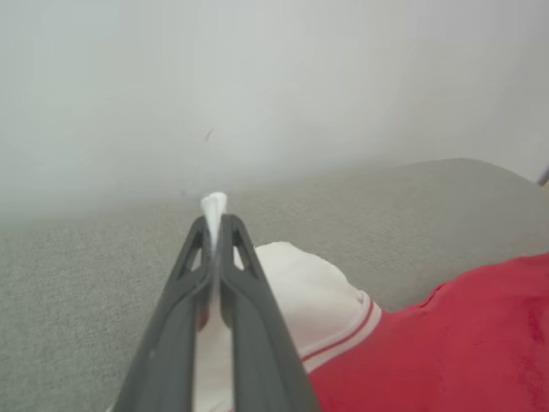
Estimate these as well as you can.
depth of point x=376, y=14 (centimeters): 50.7
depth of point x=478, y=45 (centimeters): 67.6
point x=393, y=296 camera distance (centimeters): 29.0
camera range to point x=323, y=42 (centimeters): 48.2
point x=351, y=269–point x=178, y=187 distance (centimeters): 27.5
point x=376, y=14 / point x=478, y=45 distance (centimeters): 27.6
